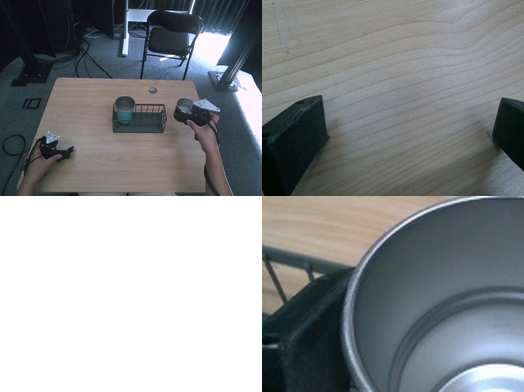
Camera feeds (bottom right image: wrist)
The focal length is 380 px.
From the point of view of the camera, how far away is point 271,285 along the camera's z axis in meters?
0.351

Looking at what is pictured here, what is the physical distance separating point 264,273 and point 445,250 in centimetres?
28.8

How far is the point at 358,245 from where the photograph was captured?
37.7 cm

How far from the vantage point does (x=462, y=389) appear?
0.423 feet

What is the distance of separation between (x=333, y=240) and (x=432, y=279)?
11.46 inches

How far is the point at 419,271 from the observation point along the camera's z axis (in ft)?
0.339

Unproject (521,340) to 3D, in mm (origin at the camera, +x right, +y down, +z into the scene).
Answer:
(43, 16, 123)

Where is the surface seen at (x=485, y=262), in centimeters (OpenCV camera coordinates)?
(2.8, -0.9, 11.1)

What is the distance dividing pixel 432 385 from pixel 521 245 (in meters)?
0.055

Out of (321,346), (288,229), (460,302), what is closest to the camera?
(321,346)

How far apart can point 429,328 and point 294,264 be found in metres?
0.119

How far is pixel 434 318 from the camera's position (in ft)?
0.380

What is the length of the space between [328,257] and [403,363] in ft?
0.888

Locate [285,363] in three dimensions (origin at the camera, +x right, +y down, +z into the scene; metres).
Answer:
(-0.017, 0.011, 0.066)

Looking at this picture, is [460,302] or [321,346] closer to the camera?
[321,346]

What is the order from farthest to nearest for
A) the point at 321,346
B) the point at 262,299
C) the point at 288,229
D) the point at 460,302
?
1. the point at 288,229
2. the point at 262,299
3. the point at 460,302
4. the point at 321,346

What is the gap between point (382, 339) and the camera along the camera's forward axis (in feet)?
0.322

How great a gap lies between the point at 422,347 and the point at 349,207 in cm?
33.2

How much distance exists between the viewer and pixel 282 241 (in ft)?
1.289

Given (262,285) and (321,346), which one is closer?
(321,346)

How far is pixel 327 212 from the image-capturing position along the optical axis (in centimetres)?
42.3

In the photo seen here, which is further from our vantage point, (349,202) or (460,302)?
(349,202)

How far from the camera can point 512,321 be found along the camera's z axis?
0.121 m
